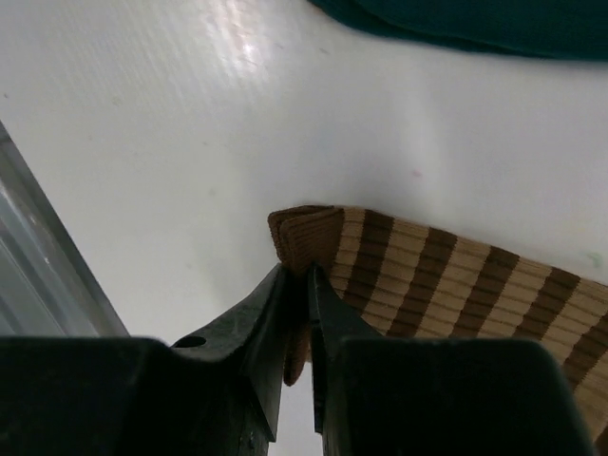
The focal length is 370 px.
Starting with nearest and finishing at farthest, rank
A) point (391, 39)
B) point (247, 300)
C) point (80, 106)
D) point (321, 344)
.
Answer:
point (321, 344), point (247, 300), point (391, 39), point (80, 106)

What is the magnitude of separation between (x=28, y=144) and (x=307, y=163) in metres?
0.120

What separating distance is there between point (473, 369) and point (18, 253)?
8.38 inches

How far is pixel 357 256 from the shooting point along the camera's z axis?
0.152m

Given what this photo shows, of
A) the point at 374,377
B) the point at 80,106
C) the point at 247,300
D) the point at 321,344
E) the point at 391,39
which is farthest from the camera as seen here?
the point at 80,106

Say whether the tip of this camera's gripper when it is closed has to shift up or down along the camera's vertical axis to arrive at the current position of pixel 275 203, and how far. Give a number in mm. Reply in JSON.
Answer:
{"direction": "up", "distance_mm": 28}

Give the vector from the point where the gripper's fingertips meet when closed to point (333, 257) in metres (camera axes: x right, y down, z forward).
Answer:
(0.014, -0.005, 0.004)

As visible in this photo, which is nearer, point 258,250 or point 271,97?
point 271,97

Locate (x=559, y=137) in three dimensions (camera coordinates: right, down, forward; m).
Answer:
(0.087, -0.031, 0.130)

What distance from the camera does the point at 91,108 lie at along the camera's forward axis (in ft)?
0.487

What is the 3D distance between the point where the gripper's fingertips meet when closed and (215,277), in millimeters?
45

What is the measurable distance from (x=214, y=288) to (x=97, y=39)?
11.1 centimetres

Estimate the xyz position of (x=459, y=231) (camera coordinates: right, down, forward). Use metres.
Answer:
(0.059, 0.002, 0.148)

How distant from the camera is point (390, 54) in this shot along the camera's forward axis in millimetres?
127

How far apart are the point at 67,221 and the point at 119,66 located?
0.252 feet

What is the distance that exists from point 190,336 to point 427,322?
0.109 m

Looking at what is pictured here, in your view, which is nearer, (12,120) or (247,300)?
(247,300)

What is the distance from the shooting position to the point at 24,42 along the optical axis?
0.142 metres

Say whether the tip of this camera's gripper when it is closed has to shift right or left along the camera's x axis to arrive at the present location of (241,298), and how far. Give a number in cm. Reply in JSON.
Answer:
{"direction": "left", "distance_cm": 2.7}

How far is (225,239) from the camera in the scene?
0.536 ft

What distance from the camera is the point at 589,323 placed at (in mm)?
148

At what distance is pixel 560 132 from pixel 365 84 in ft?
0.232

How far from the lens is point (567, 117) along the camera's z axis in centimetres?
12.7

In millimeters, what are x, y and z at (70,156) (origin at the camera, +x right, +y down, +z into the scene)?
(-103, -30, 158)

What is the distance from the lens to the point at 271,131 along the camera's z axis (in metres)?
0.143

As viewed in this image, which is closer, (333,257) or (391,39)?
(391,39)

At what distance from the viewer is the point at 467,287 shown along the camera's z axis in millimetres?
150
